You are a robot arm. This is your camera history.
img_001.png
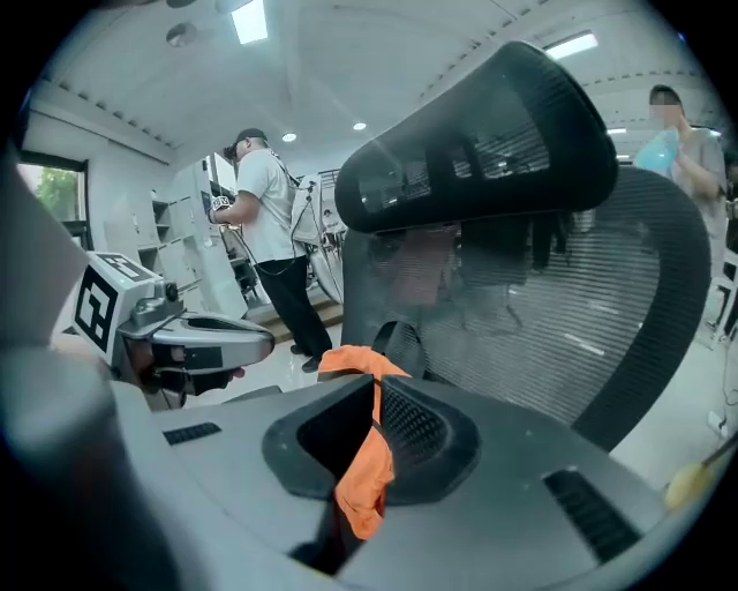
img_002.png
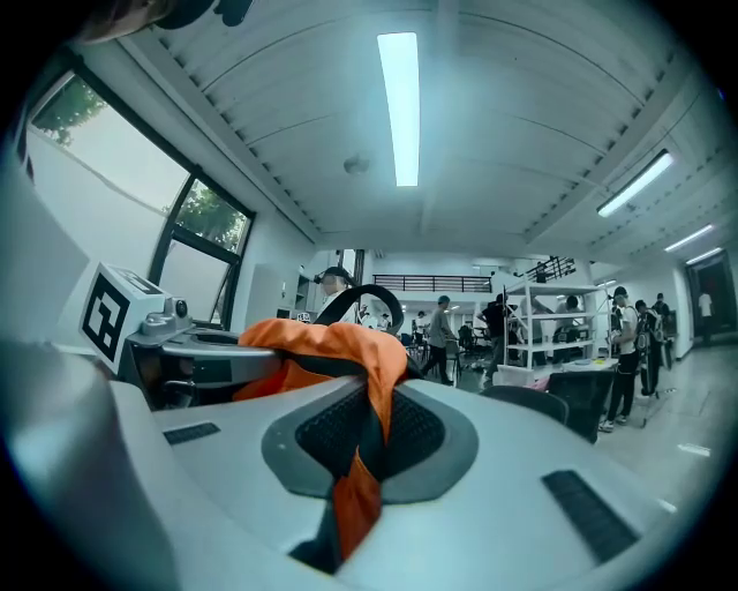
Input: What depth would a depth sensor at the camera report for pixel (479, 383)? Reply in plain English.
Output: Approximately 2604mm.
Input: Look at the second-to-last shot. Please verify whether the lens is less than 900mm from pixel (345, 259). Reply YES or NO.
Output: YES
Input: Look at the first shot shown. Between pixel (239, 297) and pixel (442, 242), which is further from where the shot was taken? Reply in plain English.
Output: The more distant is pixel (239, 297).
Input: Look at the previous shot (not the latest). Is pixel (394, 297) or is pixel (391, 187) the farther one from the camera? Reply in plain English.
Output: Pixel (394, 297) is further away.
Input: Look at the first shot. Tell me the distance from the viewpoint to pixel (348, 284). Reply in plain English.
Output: About 395mm from the camera.
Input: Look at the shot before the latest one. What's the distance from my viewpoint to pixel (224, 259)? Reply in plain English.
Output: Estimated at 2011mm.
